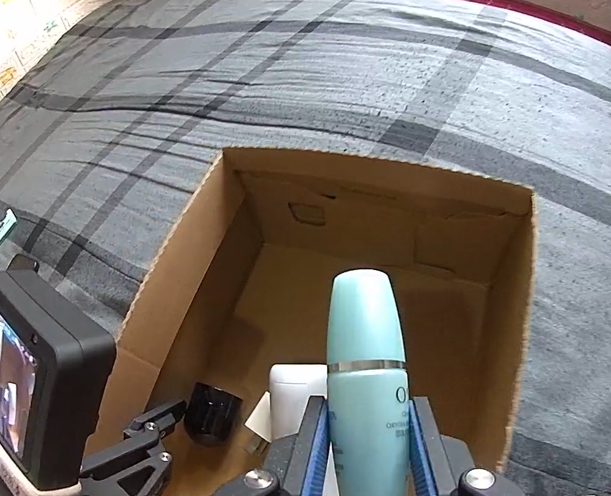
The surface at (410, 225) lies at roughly 262 millimeters from the camera.
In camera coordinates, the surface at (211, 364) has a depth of 293 millimeters.
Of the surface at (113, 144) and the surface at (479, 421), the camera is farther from the surface at (113, 144).
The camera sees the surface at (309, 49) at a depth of 599 millimeters.
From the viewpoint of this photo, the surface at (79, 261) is 399 millimeters away.
